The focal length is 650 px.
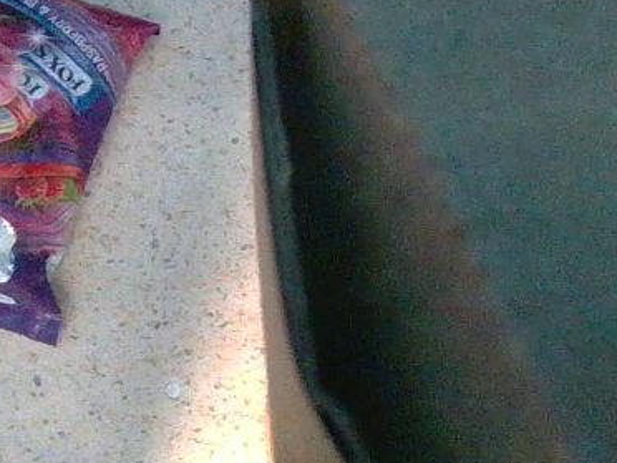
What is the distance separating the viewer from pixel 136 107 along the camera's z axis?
31.0cm

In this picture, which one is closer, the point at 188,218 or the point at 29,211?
the point at 29,211

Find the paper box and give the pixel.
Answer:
(337, 425)

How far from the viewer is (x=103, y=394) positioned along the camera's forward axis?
0.998ft

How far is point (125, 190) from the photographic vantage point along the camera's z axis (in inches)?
12.14

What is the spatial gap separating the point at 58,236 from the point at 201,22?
0.122m

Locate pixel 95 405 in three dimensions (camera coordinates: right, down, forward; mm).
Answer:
(-102, 84, 303)

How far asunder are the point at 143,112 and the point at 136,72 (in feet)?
0.062

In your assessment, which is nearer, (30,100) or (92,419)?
(30,100)

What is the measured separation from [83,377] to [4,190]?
0.096 m

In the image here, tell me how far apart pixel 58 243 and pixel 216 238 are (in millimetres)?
72

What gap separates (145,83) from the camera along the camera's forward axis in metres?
0.311

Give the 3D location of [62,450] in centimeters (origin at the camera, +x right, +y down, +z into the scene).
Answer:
(-11.8, 10.5, 30.1)

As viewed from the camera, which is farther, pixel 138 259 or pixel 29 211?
pixel 138 259

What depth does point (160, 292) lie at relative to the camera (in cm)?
30.9

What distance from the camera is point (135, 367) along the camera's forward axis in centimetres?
30.6

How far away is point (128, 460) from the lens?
11.99 inches

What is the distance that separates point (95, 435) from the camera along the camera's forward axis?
303mm
